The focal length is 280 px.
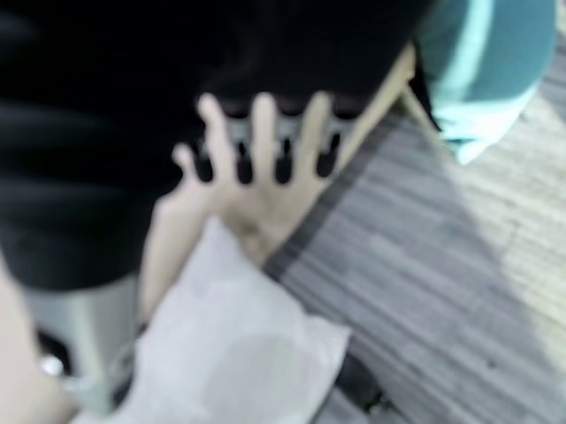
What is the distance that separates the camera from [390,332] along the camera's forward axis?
56.2 centimetres

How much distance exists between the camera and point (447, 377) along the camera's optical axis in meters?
0.511

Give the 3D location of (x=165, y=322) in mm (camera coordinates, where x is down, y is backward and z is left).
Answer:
(120, -346, 128)

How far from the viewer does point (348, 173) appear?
713mm

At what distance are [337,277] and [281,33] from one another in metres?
0.603

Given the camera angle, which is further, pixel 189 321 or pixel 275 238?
pixel 275 238

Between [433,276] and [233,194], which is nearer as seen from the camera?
[233,194]

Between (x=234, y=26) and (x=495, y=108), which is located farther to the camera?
(x=495, y=108)

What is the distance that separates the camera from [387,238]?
632 mm

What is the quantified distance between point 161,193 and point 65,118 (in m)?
0.021

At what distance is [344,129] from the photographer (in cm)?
10.9

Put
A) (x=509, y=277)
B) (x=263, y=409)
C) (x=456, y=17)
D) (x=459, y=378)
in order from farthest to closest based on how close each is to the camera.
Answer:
1. (x=509, y=277)
2. (x=459, y=378)
3. (x=456, y=17)
4. (x=263, y=409)

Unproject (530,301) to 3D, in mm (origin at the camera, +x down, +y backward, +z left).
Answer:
(143, -521, -488)

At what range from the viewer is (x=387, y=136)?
28.49 inches

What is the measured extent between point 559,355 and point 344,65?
68.9cm

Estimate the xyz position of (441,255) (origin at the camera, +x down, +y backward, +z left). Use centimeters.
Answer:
(6.4, -58.9, -36.2)

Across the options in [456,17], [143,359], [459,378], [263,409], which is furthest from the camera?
[459,378]

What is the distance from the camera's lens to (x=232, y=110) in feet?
0.365

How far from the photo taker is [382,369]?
1.777 feet

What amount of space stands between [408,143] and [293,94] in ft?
2.372

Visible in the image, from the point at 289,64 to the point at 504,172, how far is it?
29.52 inches

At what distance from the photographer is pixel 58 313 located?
2.37 inches

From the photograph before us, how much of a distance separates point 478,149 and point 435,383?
0.512m
